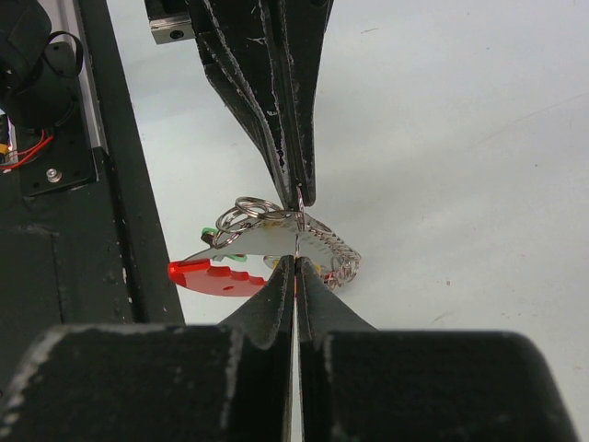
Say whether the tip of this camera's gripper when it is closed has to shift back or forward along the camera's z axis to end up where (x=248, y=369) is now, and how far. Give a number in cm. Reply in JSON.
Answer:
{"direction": "back", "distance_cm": 10.8}

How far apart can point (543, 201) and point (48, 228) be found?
0.510 metres

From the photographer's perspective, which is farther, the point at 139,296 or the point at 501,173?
the point at 501,173

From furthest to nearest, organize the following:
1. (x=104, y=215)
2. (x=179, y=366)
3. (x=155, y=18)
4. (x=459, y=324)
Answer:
1. (x=104, y=215)
2. (x=459, y=324)
3. (x=155, y=18)
4. (x=179, y=366)

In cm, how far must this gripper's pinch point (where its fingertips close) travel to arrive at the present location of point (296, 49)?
8.6

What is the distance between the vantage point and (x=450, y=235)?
36.4cm

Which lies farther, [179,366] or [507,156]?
[507,156]

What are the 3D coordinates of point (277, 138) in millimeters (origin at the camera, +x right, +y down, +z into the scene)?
(-9, -37, 156)

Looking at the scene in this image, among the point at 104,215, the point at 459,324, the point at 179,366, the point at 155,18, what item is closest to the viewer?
the point at 179,366

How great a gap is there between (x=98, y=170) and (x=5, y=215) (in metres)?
0.098

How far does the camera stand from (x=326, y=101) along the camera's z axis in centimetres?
42.3

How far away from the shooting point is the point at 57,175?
0.372 m

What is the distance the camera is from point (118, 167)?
0.389 meters

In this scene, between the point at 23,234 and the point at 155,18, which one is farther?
the point at 23,234

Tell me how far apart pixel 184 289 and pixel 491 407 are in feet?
1.105

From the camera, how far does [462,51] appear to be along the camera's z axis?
1.497 feet

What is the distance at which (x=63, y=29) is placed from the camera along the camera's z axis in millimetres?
437

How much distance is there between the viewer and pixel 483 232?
1.199ft

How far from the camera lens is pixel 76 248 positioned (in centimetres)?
34.9

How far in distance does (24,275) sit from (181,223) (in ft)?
0.503

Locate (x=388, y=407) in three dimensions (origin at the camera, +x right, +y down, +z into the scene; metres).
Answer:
(0.008, 0.016, 0.030)

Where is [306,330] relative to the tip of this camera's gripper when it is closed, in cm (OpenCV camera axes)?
(0.3, 0.6, -7.3)

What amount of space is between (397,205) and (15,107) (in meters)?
0.396

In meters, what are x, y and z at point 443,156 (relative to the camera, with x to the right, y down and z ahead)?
(0.161, -0.075, 0.399)

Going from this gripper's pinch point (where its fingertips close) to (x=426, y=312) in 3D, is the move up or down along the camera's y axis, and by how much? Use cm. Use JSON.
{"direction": "down", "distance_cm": 6.6}

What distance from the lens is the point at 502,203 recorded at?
1.237ft

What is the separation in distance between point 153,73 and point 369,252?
1.098 feet
